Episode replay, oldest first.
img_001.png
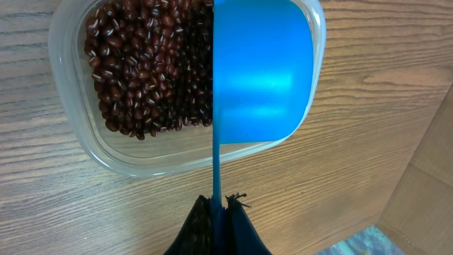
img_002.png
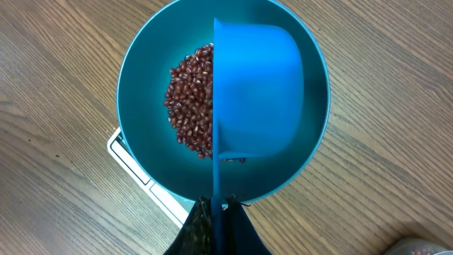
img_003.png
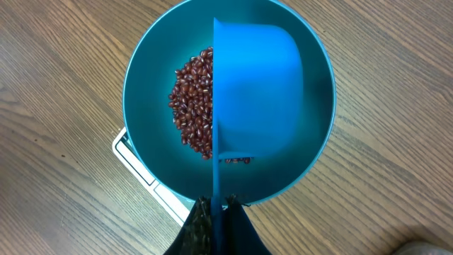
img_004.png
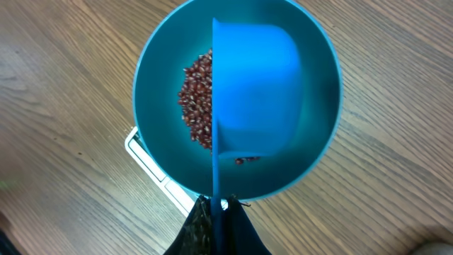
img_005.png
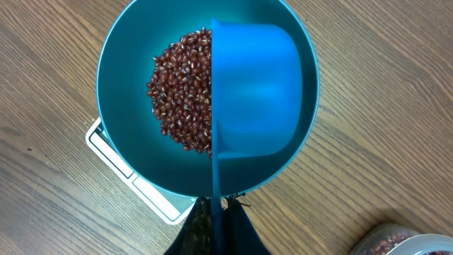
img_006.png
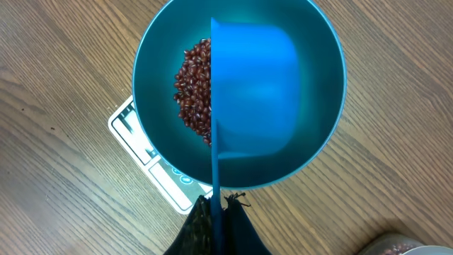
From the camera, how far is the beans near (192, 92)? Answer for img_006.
232 mm

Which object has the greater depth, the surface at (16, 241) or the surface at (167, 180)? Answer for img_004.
The surface at (16, 241)

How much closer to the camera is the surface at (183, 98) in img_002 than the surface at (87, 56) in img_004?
98 mm

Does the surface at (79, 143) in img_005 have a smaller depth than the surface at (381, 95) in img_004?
No

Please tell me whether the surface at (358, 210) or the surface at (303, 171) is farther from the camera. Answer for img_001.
The surface at (358, 210)

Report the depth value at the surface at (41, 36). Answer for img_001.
150 mm

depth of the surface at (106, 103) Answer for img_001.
137 mm

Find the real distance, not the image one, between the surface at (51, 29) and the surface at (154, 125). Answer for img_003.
239 mm

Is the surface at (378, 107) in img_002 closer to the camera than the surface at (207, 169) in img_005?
No

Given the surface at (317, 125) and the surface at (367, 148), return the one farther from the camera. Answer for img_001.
The surface at (367, 148)

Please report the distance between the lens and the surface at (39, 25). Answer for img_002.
313 mm

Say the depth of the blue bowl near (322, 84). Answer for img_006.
196 mm

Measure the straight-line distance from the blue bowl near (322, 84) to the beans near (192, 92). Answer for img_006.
121 mm

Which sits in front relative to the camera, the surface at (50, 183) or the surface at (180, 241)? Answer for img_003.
The surface at (180, 241)

